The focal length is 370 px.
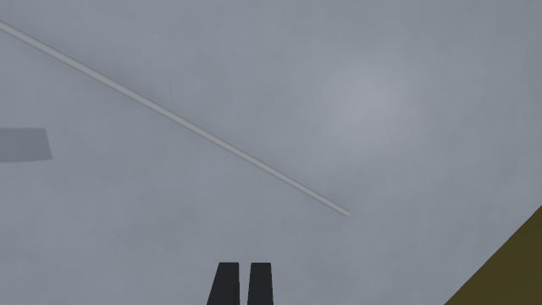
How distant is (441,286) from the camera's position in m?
0.395

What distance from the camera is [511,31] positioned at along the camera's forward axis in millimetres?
340

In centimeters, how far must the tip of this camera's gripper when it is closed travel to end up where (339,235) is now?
21.9

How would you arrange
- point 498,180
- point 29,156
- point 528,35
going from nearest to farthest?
point 29,156
point 528,35
point 498,180

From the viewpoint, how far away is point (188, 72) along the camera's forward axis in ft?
0.912

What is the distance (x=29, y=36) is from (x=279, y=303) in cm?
29.2

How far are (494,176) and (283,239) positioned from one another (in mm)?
224

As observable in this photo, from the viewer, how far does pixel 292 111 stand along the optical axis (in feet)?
1.003

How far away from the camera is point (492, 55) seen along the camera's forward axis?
34.1cm

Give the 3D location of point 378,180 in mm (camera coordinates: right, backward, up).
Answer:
(98, -343, -26)

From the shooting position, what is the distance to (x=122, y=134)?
277 mm

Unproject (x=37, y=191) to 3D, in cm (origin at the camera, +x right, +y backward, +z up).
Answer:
(-17.0, -27.2, -2.8)

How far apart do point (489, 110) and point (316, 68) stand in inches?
7.11

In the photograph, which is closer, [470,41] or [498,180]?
[470,41]

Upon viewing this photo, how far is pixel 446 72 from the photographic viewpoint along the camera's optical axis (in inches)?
13.11

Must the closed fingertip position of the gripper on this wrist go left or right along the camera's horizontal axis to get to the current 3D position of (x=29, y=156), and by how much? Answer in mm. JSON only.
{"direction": "left", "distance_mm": 162}

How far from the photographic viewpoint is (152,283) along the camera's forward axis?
1.024ft

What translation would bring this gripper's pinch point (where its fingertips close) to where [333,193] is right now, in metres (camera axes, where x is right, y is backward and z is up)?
(0.065, -0.192, 0.014)

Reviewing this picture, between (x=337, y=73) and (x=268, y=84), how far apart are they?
2.31 inches

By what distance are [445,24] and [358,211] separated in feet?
0.589

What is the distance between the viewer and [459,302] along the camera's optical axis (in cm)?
52.5

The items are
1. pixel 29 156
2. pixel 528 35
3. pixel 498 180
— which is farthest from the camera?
pixel 498 180

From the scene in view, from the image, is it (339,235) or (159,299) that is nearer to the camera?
(159,299)

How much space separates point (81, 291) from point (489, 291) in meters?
0.498

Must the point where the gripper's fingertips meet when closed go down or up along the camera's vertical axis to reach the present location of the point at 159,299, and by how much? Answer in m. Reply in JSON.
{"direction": "down", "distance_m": 0.074}

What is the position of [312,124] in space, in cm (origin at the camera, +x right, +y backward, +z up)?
(3.5, -31.3, 2.4)
